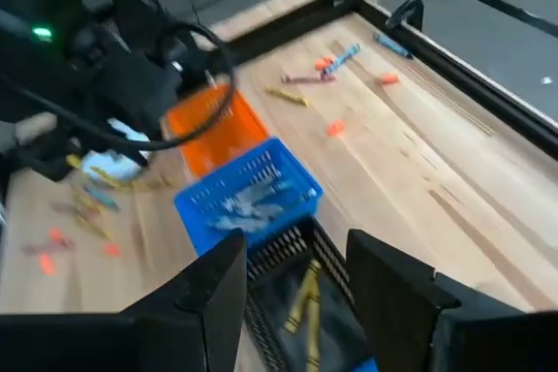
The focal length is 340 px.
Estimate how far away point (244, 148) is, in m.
0.51
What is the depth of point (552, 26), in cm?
165.2
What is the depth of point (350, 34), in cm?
60.9
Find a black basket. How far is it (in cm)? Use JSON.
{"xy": [278, 258], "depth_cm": 38.4}
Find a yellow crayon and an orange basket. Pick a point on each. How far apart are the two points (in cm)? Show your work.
Yellow crayon: pixel (295, 316), depth ≈ 35.3 cm
Orange basket: pixel (239, 132), depth ≈ 53.0 cm
Offset across the image ≈ 23.4 cm
Depth offset = 53.0 − 35.3 = 17.7 cm
Straight-line distance = √(offset across the image² + depth offset²) = √(23.4² + 17.7²) = 29.3 cm
